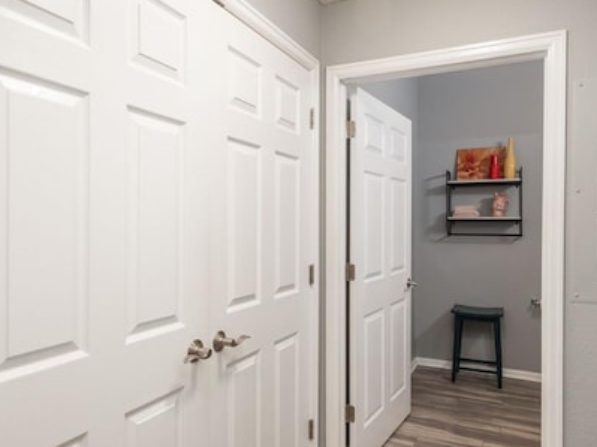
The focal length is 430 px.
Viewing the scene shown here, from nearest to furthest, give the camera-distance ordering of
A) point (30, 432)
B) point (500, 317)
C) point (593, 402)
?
point (30, 432) < point (593, 402) < point (500, 317)

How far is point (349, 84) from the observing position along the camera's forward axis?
7.35ft

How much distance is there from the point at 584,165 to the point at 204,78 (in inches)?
60.0

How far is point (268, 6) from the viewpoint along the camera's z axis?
1769 mm

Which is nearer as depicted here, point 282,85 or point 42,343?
point 42,343

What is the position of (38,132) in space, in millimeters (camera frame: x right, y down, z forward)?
(-549, -192, 942)

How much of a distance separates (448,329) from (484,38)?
2754mm

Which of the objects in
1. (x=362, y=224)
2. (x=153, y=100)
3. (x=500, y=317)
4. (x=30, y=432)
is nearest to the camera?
(x=30, y=432)

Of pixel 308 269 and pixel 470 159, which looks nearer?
pixel 308 269

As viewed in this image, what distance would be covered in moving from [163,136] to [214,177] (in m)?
0.24

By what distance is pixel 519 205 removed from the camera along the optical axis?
3.60m

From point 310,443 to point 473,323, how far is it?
2265mm

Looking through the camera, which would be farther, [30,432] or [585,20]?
[585,20]

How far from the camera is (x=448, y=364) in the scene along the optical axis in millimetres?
3910

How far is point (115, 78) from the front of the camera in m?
1.10

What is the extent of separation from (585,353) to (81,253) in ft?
6.21

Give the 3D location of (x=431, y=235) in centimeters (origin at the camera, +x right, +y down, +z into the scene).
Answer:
(125, 11, 397)

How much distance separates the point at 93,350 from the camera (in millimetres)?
1051

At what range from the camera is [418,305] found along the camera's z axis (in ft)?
13.2

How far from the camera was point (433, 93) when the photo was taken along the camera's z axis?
3924 mm

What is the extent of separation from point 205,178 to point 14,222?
0.59m

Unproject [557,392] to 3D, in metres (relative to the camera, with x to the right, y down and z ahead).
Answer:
(1.08, 0.71, 1.75)

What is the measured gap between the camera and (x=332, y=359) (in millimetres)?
2176
